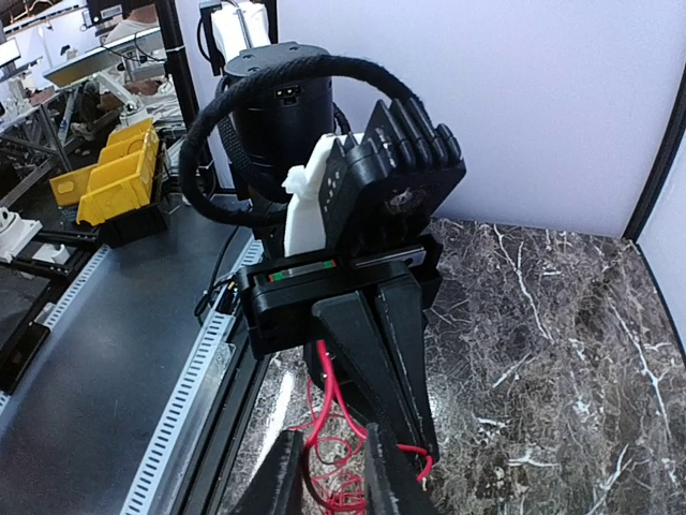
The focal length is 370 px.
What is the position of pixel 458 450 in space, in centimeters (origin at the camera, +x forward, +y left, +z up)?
(39.7, -15.5, -23.7)

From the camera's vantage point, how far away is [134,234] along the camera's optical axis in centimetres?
72.1

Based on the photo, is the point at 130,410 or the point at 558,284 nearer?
the point at 130,410

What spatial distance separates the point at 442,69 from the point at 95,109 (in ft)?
11.908

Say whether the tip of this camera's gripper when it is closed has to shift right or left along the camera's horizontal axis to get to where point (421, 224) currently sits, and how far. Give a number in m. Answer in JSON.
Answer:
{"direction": "right", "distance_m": 0.030}

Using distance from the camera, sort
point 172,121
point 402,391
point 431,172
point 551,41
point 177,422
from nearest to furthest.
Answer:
point 431,172, point 402,391, point 177,422, point 551,41, point 172,121

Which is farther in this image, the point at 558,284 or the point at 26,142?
the point at 26,142

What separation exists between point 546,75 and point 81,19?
14.204 ft

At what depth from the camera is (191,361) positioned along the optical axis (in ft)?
1.689

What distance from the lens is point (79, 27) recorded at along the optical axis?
107.28 inches

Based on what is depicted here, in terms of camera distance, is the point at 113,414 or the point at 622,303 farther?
the point at 622,303

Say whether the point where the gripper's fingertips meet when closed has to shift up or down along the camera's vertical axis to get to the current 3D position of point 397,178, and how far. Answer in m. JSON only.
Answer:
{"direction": "up", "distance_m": 0.072}

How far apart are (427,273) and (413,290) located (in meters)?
0.035

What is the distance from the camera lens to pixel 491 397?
1.452 ft

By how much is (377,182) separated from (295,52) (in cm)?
13.7

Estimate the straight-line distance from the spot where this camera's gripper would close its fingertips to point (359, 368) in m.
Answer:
0.045

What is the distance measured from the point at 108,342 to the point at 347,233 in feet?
1.963

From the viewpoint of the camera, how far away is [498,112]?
0.593 meters

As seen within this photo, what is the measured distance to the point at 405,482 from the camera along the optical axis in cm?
6.6

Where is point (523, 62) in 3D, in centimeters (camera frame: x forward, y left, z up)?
(51.8, -33.1, 33.9)

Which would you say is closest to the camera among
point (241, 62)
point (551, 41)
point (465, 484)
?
point (241, 62)

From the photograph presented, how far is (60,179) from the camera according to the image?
1.079m

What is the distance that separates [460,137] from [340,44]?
0.925 feet

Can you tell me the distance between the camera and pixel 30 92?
221.5cm

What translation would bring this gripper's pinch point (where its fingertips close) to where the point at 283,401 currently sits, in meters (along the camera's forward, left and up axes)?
(0.372, 0.067, -0.140)

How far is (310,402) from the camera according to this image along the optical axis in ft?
1.512

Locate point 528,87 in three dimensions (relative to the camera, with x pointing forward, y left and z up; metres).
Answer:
(0.545, -0.350, 0.305)
